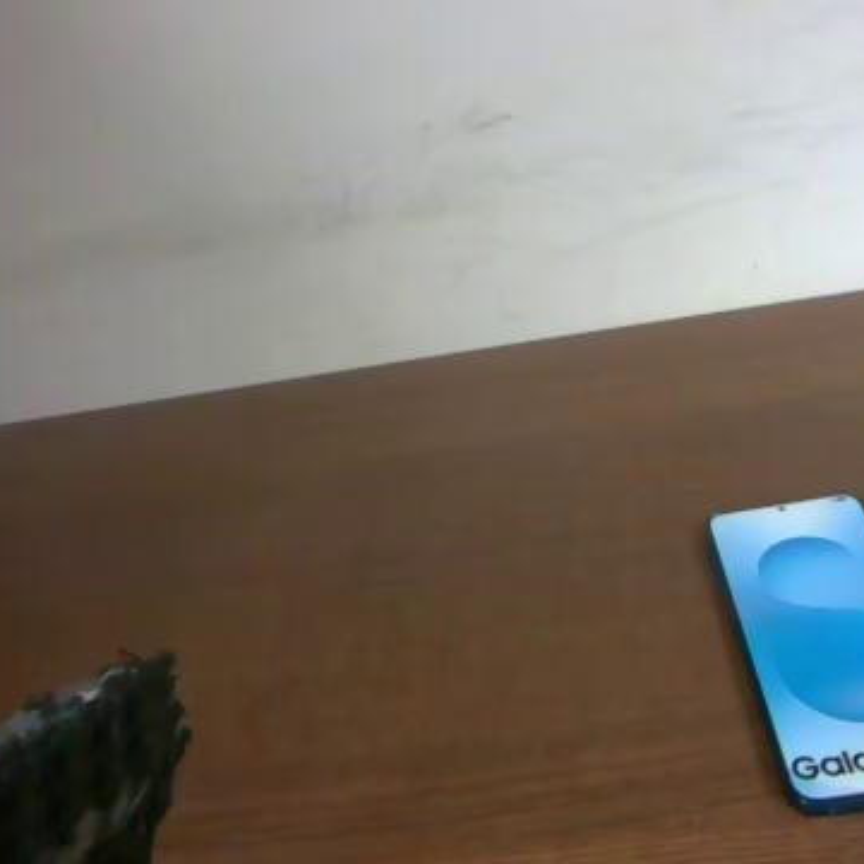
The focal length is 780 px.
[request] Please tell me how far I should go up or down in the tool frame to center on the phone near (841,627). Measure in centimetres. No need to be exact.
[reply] It's 13 centimetres down in the gripper's frame.
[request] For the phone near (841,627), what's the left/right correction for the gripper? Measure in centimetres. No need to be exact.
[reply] I'd say 12 centimetres right.
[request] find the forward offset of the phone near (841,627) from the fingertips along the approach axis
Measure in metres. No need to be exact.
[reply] That'd be 0.17 metres.
